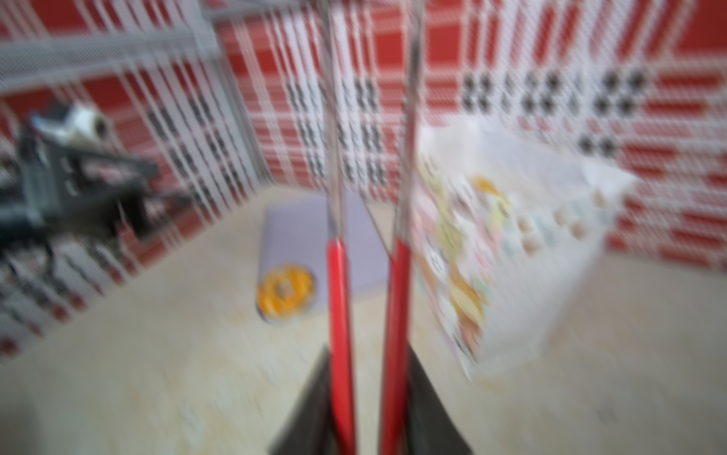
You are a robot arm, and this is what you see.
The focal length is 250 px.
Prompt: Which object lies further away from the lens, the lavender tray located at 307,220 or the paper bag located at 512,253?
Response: the lavender tray

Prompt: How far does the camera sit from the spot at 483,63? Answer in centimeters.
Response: 47.8 centimetres

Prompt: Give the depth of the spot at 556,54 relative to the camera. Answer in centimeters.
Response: 42.2 centimetres

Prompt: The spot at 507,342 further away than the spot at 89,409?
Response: no

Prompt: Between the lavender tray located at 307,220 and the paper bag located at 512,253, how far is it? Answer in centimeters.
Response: 54.5 centimetres

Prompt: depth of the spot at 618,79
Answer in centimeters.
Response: 40.4 centimetres

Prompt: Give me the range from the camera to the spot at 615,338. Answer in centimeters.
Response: 37.0 centimetres

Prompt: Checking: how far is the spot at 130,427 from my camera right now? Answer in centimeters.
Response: 35.6 centimetres

